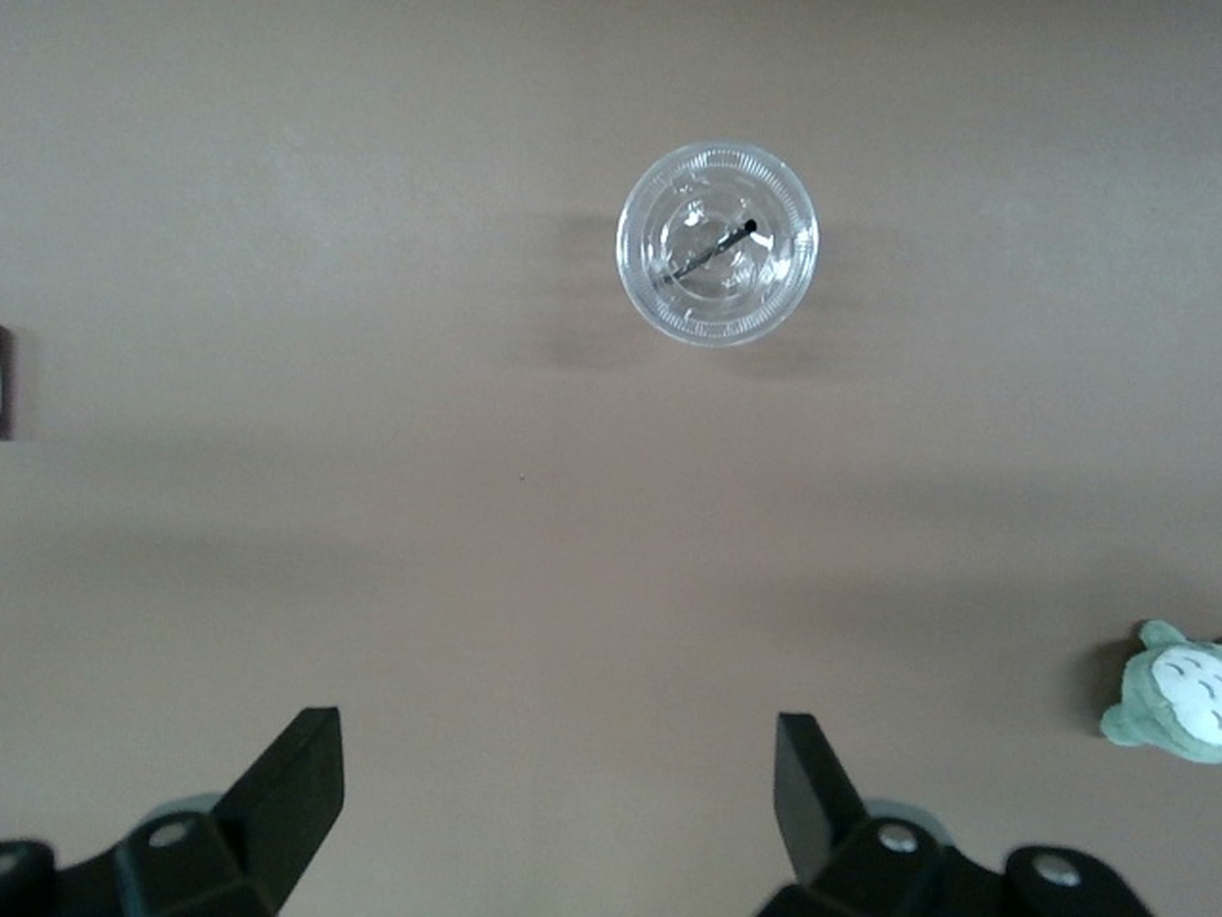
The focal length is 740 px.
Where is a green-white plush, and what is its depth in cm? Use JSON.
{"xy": [1175, 690], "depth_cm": 48.1}
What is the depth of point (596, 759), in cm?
57.8
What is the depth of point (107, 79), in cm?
50.3
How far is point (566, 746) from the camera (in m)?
0.58
